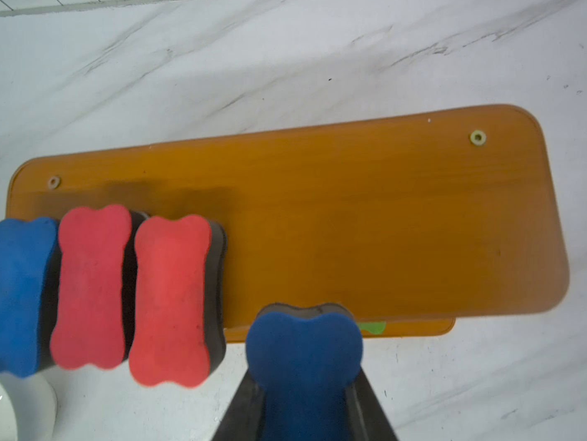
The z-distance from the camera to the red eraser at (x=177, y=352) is 125 mm.
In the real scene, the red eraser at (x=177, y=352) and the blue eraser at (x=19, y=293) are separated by 86 mm, point to point.
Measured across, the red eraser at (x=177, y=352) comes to 38 mm.
